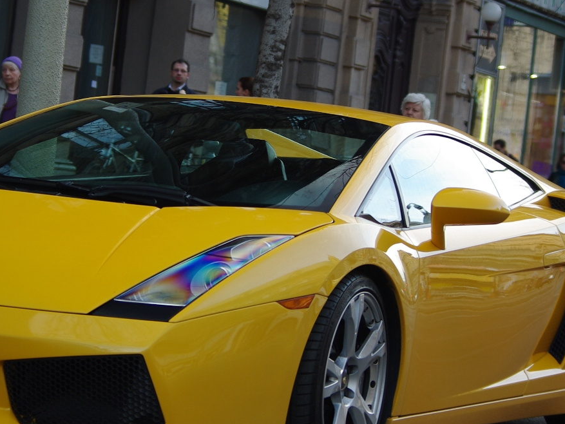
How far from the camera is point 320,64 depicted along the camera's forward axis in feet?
65.5

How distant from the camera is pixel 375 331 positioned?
163 inches

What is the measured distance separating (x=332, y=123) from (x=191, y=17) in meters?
12.5

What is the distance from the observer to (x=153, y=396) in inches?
135

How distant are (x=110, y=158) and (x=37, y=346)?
1.34 meters

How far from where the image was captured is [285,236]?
3837 millimetres

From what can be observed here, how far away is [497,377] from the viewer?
4.92 m

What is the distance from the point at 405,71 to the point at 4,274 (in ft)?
70.0

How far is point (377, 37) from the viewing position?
904 inches

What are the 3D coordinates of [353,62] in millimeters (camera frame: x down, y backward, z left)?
(-2446, -20512, -1155)

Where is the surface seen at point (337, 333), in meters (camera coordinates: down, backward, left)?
(0.38, -3.95, -0.17)

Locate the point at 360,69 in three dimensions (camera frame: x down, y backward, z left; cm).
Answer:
(-236, -2085, -129)

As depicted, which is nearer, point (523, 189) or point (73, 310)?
point (73, 310)

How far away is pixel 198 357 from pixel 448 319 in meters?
1.33

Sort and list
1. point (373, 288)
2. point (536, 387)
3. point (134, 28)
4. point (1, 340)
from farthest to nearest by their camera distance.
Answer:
point (134, 28) → point (536, 387) → point (373, 288) → point (1, 340)

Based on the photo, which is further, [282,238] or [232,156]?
[232,156]

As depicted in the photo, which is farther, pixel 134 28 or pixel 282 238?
pixel 134 28

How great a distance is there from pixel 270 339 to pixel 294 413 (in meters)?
0.28

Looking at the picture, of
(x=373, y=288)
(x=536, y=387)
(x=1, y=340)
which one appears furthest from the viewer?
(x=536, y=387)

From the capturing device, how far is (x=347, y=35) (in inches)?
809

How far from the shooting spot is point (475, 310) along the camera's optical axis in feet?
15.3

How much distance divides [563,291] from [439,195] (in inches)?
46.8

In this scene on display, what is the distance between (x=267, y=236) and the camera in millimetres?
3808
